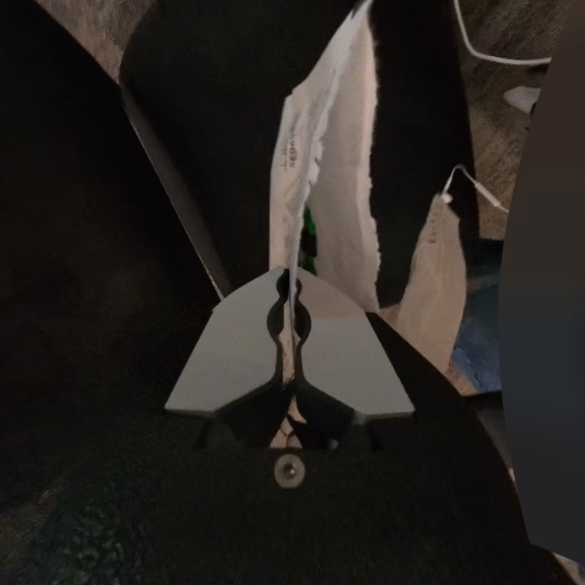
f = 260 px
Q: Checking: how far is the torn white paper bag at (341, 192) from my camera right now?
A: Around 3.7 inches
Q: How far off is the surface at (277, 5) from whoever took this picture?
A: Around 12.5 inches
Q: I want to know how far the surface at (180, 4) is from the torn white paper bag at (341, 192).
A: Around 16.7 inches
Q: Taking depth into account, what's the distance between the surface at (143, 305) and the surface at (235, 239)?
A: Around 8.1 inches
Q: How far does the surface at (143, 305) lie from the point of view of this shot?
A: Around 10.8 inches
